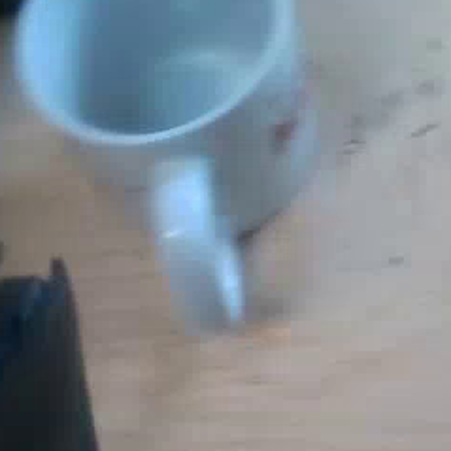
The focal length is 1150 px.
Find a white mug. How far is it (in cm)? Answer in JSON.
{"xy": [165, 33], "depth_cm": 41.5}
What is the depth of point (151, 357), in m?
0.404
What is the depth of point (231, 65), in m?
0.429
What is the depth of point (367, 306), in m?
0.408
